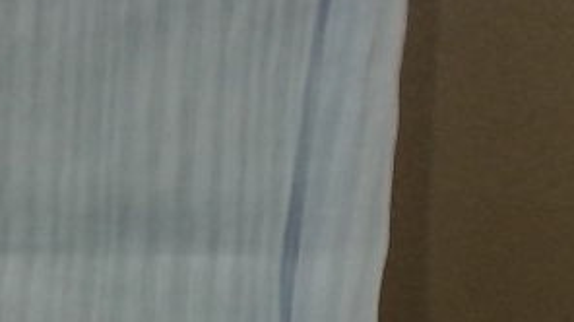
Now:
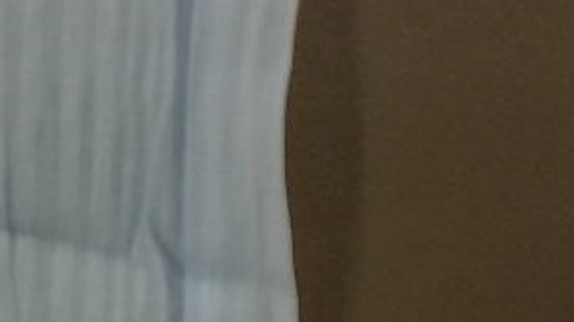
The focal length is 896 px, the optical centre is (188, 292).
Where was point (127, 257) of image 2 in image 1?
out of view
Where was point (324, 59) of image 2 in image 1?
out of view
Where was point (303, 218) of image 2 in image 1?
out of view
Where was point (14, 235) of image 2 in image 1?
out of view
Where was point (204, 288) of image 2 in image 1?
out of view
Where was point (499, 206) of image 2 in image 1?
out of view
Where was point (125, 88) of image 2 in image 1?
out of view
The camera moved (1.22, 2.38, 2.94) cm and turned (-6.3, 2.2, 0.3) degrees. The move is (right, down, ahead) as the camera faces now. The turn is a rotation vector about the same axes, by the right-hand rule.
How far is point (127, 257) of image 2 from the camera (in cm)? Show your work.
Same point in image 1: out of view, so can't triangulate
Depth by eye ≈ 13.8 cm
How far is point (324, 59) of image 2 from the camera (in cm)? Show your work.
Same point in image 1: out of view, so can't triangulate
Depth by eye ≈ 13.7 cm
